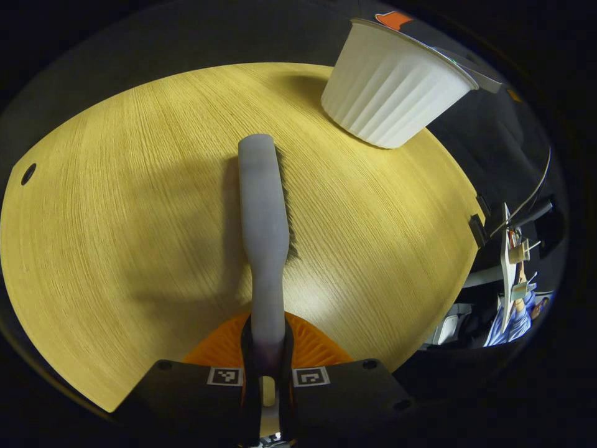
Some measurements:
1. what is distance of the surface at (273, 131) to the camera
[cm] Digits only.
20.1
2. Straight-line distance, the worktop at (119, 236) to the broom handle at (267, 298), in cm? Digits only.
14.4
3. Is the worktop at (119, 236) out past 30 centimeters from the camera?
no
